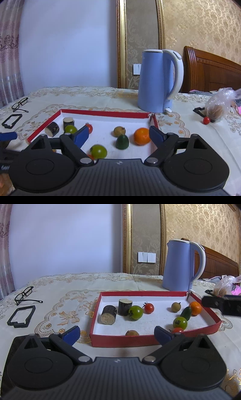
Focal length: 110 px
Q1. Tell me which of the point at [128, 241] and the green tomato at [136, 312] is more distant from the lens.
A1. point at [128, 241]

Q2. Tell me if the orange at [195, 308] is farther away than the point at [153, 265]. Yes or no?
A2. No.

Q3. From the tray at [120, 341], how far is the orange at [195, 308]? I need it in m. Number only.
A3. 0.240

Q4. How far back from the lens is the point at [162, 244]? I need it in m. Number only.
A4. 0.890

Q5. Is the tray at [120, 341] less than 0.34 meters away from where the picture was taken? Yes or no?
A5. Yes.

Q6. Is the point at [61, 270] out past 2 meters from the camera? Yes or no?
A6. No.

